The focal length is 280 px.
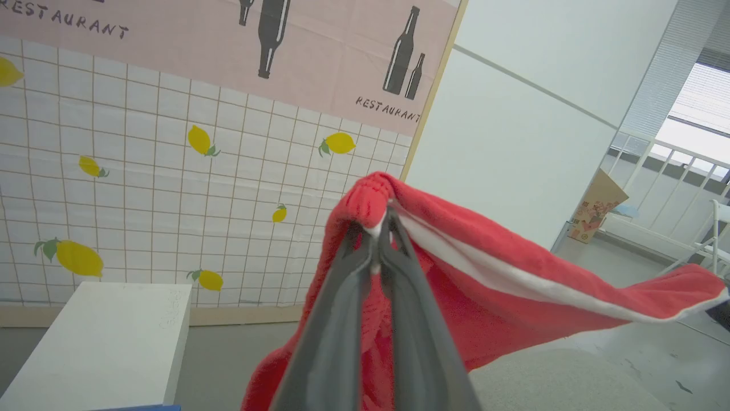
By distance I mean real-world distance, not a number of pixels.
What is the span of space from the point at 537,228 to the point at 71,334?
1.588 meters

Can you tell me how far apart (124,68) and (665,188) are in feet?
12.839

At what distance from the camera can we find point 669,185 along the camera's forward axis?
252.2 cm

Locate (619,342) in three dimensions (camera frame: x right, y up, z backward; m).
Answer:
(1.136, -0.661, -1.168)

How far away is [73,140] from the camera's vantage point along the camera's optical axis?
46.6cm

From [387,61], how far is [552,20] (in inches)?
27.75

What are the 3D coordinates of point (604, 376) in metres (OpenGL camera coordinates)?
(0.426, -0.324, -0.463)

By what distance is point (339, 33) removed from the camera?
549 millimetres

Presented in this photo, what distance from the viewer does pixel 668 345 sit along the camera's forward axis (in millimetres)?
1187

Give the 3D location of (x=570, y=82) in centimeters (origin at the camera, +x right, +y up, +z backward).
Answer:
(78.8, 42.5, -103.4)

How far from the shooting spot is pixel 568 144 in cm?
113.4

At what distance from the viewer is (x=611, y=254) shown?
2367mm

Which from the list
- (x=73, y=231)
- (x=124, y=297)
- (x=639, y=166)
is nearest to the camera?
(x=73, y=231)

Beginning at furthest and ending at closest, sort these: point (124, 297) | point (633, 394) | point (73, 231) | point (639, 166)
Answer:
point (639, 166), point (124, 297), point (73, 231), point (633, 394)

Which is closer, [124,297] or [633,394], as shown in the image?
[633,394]

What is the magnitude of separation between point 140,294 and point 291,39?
24.82 inches

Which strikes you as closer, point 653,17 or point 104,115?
point 104,115

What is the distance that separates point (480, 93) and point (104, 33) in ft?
2.990

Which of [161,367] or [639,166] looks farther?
[639,166]

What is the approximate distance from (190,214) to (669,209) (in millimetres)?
3848

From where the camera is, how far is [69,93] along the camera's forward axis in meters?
0.438

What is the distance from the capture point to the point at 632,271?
2.144 m

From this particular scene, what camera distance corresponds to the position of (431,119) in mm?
838
